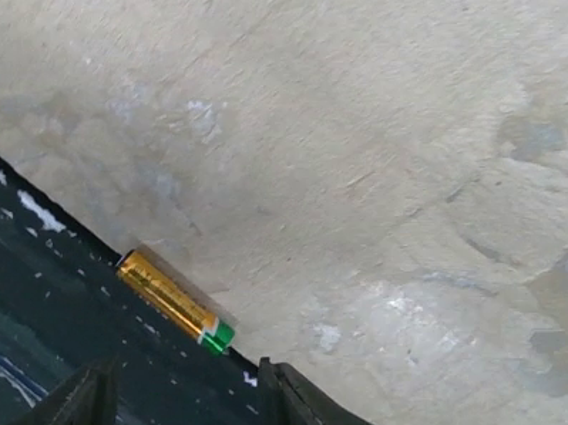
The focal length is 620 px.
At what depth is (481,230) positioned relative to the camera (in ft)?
0.582

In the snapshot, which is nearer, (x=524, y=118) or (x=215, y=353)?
(x=524, y=118)

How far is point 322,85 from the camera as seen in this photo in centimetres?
17.2

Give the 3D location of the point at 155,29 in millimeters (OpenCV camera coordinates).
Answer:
(-36, -52, 174)

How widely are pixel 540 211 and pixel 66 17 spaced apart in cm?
14.2

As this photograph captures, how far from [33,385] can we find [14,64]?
11.2 cm

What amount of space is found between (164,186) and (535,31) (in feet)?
0.348

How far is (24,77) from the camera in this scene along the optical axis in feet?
0.602

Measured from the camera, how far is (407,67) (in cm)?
16.8

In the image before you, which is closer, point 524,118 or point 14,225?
point 524,118

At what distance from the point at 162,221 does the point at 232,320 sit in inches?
1.54

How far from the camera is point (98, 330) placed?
0.202 m

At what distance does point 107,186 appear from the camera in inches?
7.49

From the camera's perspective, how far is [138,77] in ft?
0.586

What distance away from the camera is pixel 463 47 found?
0.540 ft

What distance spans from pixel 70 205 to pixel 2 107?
1.48 inches

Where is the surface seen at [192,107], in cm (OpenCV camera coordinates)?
(-2.7, -3.0, 17.9)

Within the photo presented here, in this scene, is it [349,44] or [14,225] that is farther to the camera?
[14,225]

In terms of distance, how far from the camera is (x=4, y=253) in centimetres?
19.9

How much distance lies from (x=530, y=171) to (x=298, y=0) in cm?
7.5

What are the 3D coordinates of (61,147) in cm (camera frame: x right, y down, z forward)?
(-7.0, -2.1, 18.9)
